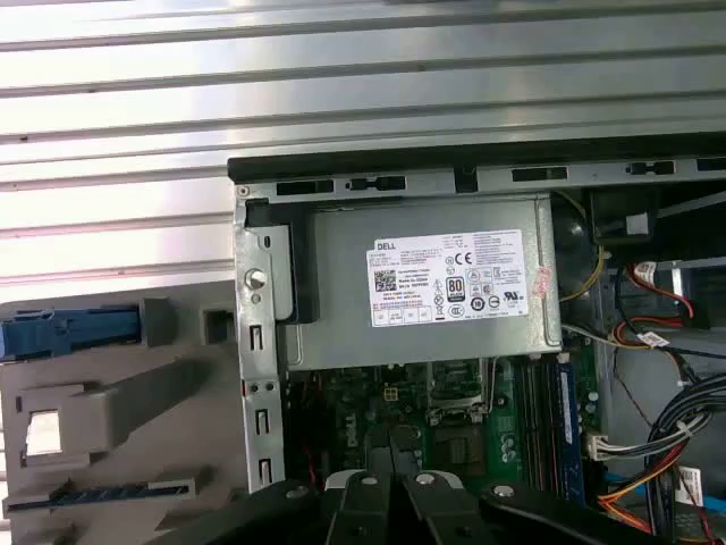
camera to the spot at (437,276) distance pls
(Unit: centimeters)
About 22.1 cm
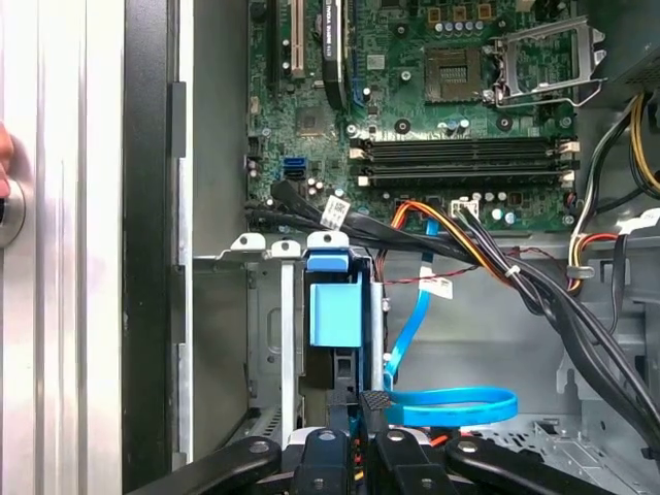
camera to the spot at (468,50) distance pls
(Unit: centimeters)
About 30.5 cm
